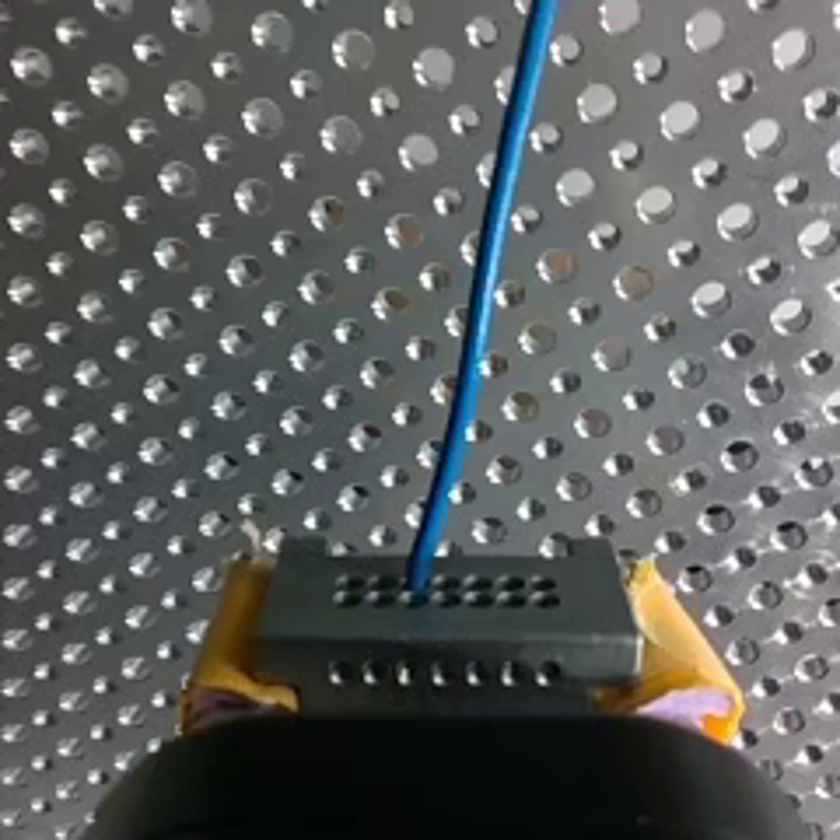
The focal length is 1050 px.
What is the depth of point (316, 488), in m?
0.306
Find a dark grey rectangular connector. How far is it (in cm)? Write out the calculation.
Pixel: (516, 638)
Endpoints: (260, 626), (635, 626)
Span in pixels = 635 - 260 = 375 px
Physical span ~ 4.1 cm
Depth = focal length * physical span / span in pixels = 1050 * 4.1 / 375 = 11.5 cm
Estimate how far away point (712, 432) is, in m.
0.282
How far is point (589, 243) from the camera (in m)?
0.266
